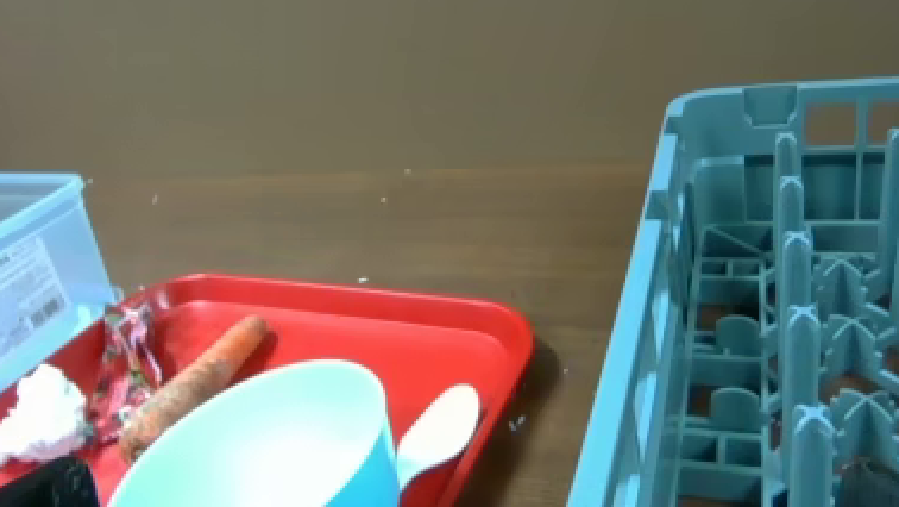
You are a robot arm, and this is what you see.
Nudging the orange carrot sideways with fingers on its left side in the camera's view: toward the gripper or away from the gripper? toward the gripper
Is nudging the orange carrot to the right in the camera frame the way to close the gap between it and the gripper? yes
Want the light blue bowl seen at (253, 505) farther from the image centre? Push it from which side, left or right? right
